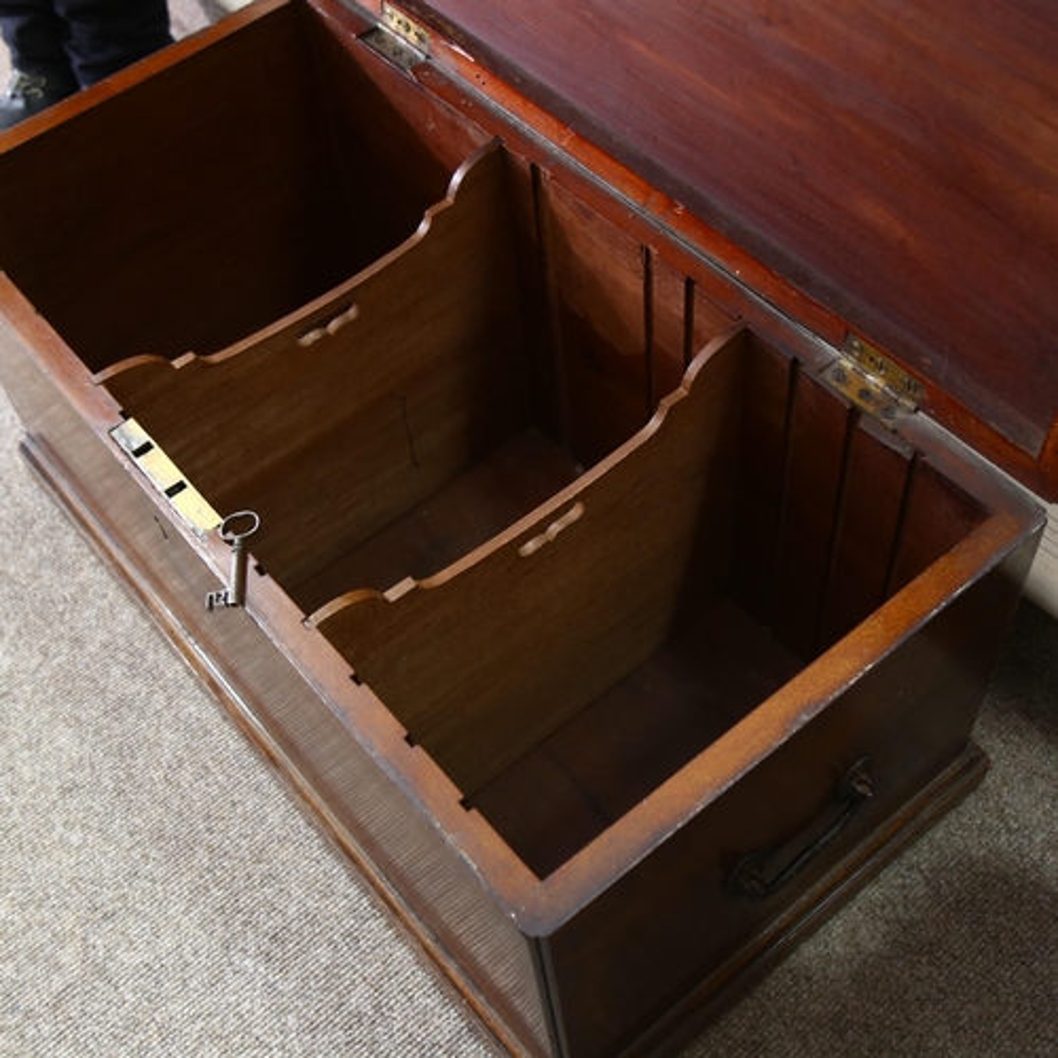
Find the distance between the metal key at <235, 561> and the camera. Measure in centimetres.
145 centimeters
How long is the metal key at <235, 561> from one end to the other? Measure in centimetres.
7 centimeters
